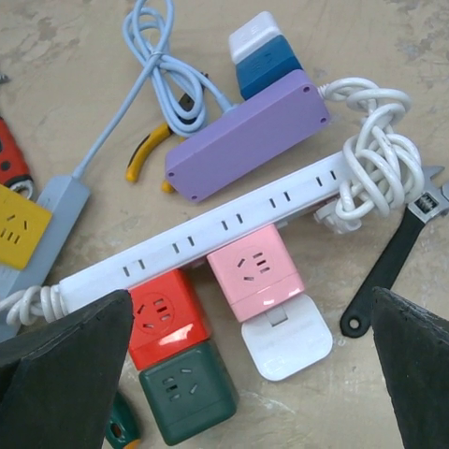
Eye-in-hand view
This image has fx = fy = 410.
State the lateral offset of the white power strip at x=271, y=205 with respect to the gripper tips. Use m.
Right by 0.015 meters
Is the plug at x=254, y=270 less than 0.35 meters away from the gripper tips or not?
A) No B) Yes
B)
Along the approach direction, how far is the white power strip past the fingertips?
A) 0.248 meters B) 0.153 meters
B)
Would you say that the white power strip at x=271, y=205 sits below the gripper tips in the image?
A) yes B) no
B)
